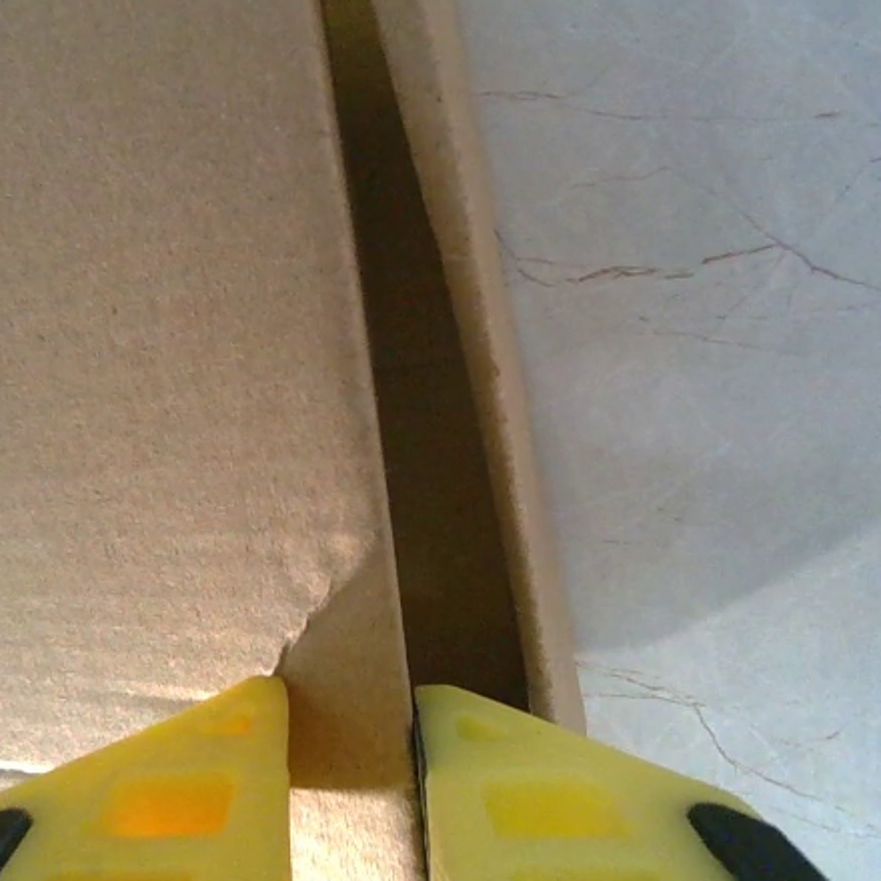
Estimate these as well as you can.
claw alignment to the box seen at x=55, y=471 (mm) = 50 to the left; 9 up
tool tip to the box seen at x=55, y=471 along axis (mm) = 46
